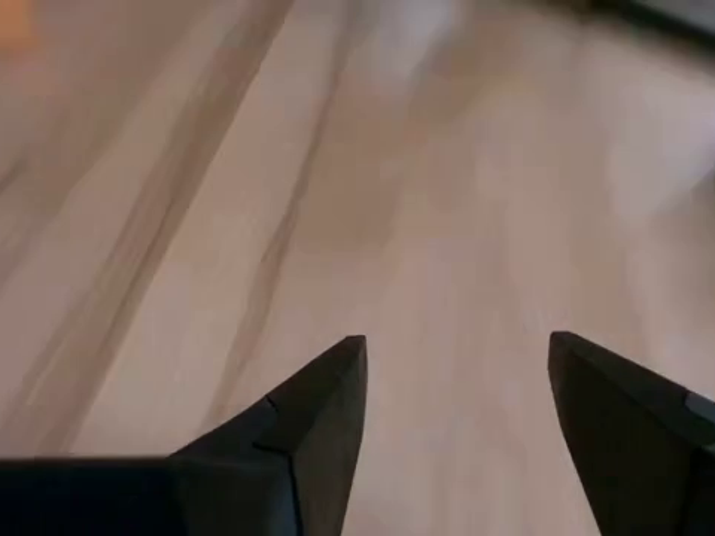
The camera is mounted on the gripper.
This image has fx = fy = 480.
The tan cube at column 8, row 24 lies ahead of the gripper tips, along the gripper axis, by 17.2 cm.
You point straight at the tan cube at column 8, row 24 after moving 21.1 cm to the left and 8.7 cm up.
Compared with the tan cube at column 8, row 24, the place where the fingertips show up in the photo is lower.
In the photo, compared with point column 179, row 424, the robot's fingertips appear higher.
